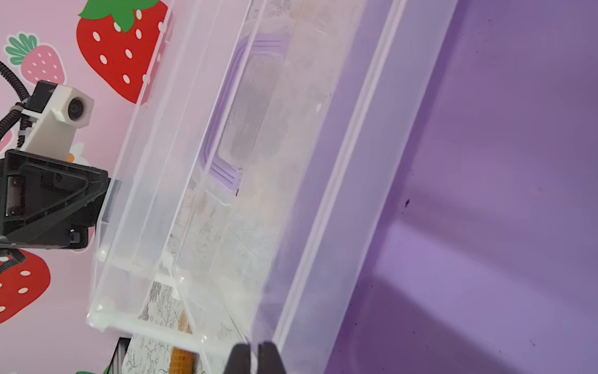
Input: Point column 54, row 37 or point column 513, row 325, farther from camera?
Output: Point column 54, row 37.
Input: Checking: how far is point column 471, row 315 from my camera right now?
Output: 18.0 cm.
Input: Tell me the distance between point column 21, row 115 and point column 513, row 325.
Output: 38.9 cm.
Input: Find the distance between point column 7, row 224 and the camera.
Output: 23.7 cm.
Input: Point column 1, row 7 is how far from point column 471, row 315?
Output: 70.6 cm.
